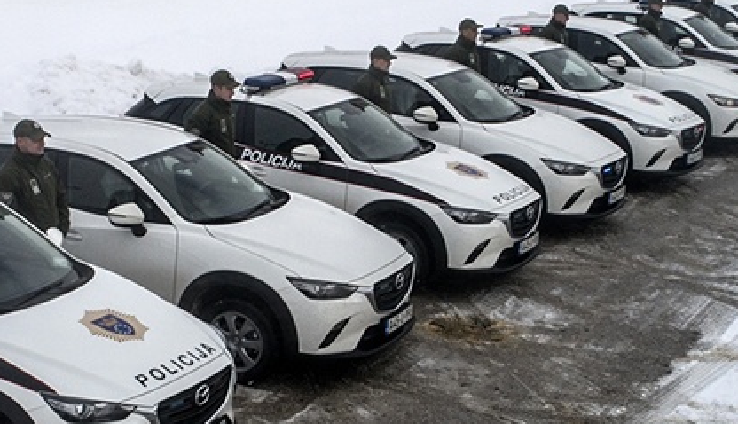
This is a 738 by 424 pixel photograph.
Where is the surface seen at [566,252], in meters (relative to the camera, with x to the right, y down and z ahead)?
(1.89, 0.39, 10.85)

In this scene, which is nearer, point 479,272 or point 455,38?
point 479,272

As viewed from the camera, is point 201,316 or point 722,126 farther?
point 722,126

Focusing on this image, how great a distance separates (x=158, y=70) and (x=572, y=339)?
24.8ft

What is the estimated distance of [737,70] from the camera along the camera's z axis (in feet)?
53.5

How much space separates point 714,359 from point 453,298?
211 cm

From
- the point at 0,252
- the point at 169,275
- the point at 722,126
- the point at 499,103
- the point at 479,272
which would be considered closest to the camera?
the point at 0,252

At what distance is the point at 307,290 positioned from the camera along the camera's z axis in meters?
7.39

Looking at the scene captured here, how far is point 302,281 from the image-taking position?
7.42 meters

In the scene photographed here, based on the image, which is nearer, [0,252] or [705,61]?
[0,252]

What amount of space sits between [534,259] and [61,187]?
15.1ft

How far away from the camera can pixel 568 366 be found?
8272 millimetres

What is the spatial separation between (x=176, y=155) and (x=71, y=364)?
2.93 metres

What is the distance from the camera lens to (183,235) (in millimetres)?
7706

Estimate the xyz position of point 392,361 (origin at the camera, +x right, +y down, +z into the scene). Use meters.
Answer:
(0.17, 1.09, 8.18)

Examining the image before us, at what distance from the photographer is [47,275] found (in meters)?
6.50

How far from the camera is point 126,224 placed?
761cm

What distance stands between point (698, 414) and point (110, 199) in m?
4.31

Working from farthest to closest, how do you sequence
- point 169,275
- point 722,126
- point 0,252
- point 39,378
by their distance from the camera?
point 722,126 → point 169,275 → point 0,252 → point 39,378

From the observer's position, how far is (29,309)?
607cm

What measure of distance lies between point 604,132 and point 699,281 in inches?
118

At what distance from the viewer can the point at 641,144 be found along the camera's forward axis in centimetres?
1272

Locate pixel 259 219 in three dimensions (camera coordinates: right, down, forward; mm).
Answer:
(-793, 52, 8027)
